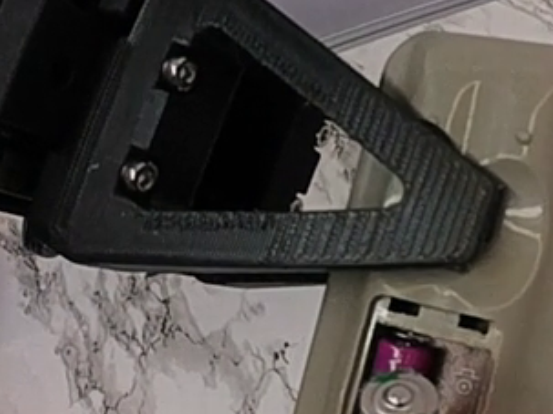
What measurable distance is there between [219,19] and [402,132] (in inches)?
1.61

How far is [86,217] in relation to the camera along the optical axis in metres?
0.117

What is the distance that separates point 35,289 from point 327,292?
1.286 ft

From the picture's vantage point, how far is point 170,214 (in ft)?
0.378

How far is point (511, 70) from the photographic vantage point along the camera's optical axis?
0.109 meters

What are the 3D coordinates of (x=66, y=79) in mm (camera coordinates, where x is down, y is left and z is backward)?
(-25, 43, -121)

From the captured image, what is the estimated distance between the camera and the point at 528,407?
0.318ft

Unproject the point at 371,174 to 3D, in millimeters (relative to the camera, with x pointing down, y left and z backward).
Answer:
(-6, -18, -115)

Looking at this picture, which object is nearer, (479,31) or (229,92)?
(229,92)

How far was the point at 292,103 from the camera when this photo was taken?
151 mm

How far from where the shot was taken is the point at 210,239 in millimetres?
113

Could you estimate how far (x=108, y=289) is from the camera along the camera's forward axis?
0.449 meters

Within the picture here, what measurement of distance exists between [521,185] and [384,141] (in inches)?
0.99

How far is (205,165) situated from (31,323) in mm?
361

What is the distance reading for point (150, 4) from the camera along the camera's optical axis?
0.118 meters

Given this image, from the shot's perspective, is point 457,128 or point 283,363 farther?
point 283,363

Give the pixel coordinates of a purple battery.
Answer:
(407, 356)

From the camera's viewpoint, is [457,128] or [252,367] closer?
[457,128]
